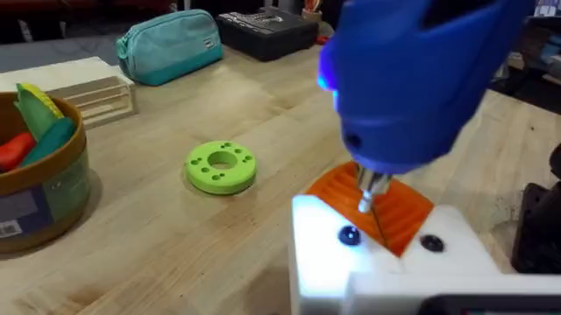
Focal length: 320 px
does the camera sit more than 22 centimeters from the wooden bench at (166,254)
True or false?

True

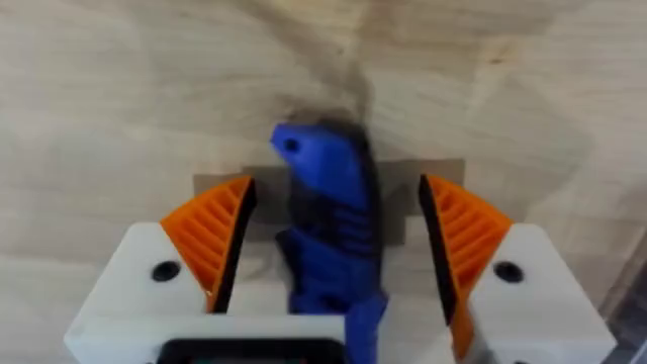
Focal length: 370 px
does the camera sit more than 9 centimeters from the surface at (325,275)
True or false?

True

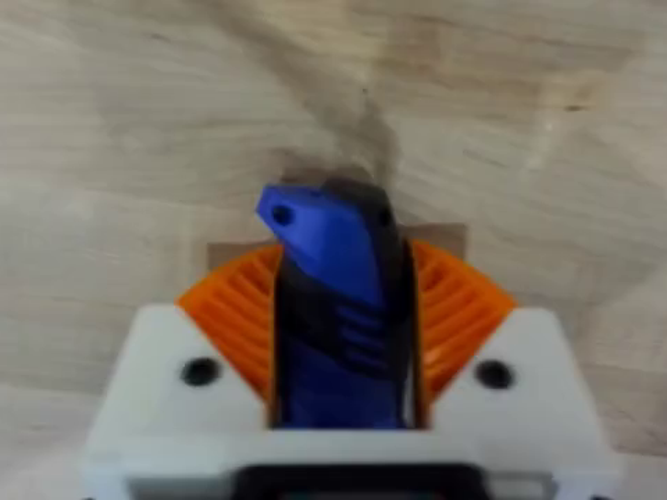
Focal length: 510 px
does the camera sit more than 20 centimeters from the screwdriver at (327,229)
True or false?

False

